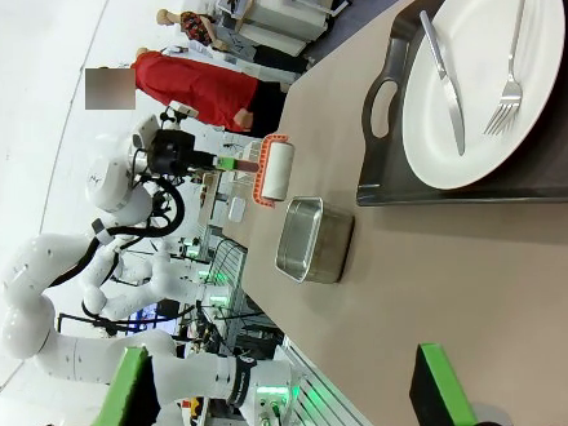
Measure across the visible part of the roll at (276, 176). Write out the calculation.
Physical size ≈ 10.4 cm
Edges: (272, 199), (283, 142)
Size in pixels = √((283 - 272)² + (199 - 142)²) = 58 px
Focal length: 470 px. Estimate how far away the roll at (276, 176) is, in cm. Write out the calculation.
Depth = focal length × physical size / size in pixels = 470 × 10.4 / 58 = 84.3 cm
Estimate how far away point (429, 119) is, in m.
0.507
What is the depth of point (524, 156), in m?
0.363
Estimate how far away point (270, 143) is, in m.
0.836
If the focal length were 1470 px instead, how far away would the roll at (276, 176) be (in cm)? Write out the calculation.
Depth = focal length × physical size / size in pixels = 1470 × 10.4 / 58 = 263.6 cm
